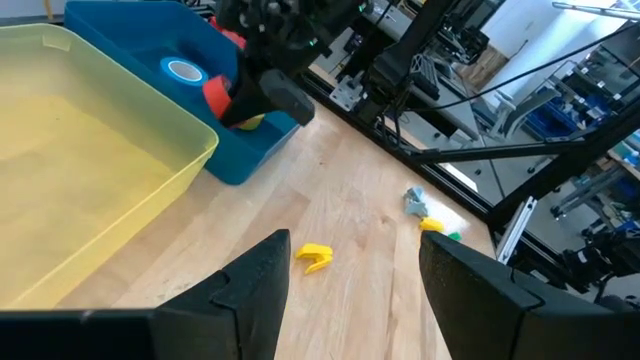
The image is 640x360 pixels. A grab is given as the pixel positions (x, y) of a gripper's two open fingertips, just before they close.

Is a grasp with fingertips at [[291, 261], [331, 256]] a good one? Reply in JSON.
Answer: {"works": true}

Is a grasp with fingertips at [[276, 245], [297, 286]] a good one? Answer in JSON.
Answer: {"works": false, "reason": "misses"}

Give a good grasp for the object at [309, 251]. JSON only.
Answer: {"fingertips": [[302, 239], [323, 277]]}

